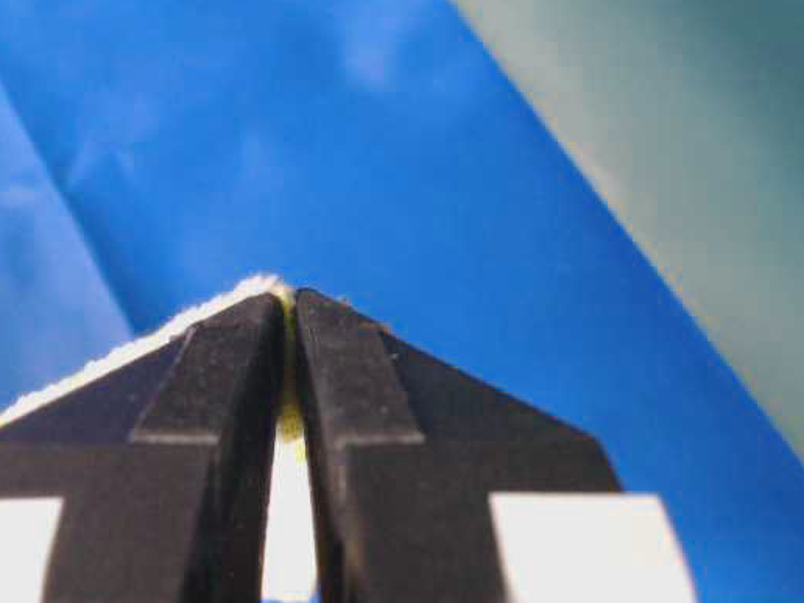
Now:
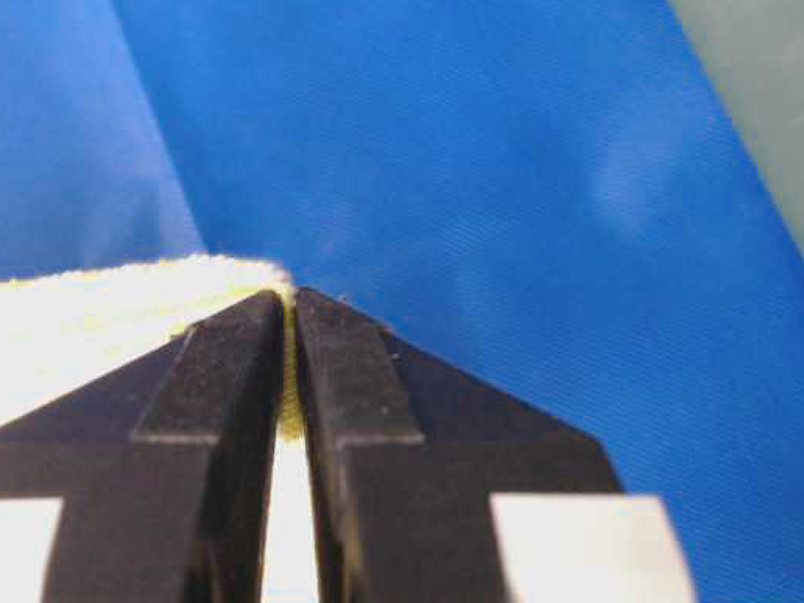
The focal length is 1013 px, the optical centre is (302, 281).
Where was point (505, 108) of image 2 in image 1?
[270, 8]
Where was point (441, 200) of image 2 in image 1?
[226, 84]
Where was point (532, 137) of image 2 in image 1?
[294, 27]
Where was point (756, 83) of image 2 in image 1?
out of view
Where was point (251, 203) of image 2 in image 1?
[72, 108]
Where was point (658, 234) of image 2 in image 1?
[404, 84]
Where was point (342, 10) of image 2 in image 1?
out of view
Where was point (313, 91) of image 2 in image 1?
[114, 18]
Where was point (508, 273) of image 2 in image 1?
[286, 131]
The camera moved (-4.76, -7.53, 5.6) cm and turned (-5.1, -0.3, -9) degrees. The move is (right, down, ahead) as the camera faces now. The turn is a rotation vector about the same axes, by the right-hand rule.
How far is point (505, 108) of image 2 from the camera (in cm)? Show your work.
Same point in image 1: (270, 8)
Lens distortion: small
Without the rotation = (270, 8) rotated by (5.1, 0.3, 9) degrees = (326, -92)
Shift in y = -92 - 108 = -200 px
Pixels from centre = -92 - 281 = -373 px
Depth = (focal length * move down - pixels from centre * move ahead) / shift = (1013 * (-7.53) - (-373) * 5.6) / (-200) = (-7627.89 - (-2088.8)) / (-200) = -5539.09 / (-200) = 27.7 cm
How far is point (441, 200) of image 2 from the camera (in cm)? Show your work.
Same point in image 1: (226, 84)
Lens distortion: small
Without the rotation = (226, 84) rotated by (5.1, 0.3, 9) degrees = (269, -20)
Shift in y = -20 - 200 = -220 px
Pixels from centre = -20 - 281 = -301 px
Depth = (focal length * move down - pixels from centre * move ahead) / shift = (1013 * (-7.53) - (-301) * 5.6) / (-220) = (-7627.89 - (-1685.6)) / (-220) = -5942.29 / (-220) = 27.0 cm
